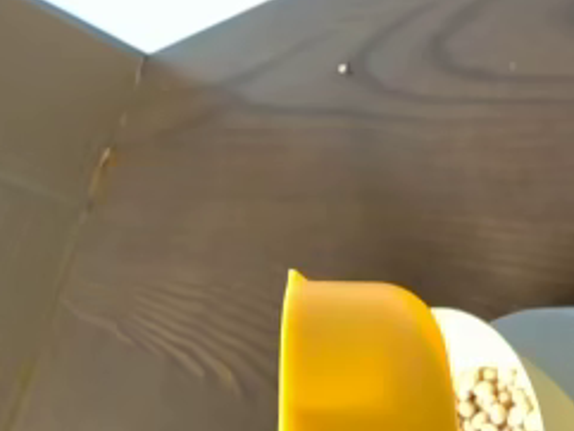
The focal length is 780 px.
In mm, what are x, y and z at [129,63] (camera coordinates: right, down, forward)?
(-205, -197, 1006)

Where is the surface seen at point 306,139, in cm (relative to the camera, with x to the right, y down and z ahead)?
(1.4, -5.7, 58.7)

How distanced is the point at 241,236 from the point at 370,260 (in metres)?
0.172

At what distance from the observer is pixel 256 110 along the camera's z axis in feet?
2.223

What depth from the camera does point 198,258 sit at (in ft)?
2.180

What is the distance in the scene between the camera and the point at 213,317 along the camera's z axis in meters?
0.603

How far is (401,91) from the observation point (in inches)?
20.01

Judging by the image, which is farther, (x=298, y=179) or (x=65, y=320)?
(x=65, y=320)

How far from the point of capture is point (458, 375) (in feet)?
0.909

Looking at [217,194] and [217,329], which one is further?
[217,194]

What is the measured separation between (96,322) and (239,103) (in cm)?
28.6

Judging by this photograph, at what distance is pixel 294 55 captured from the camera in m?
0.659

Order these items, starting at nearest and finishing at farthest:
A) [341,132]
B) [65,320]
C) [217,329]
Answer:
[341,132]
[217,329]
[65,320]

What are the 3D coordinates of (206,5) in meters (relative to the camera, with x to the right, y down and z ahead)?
(-0.085, -0.218, 0.814)

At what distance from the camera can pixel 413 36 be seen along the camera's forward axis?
522 mm

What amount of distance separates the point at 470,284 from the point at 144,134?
1.941 ft

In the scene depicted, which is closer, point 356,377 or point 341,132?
point 356,377

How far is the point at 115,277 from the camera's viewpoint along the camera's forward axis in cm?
81.3

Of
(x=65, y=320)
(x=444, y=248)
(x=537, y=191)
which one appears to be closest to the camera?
(x=537, y=191)

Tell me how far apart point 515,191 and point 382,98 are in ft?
0.508

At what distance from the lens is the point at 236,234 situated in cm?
62.1

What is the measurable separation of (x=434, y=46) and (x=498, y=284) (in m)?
0.184

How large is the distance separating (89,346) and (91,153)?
28.4 centimetres
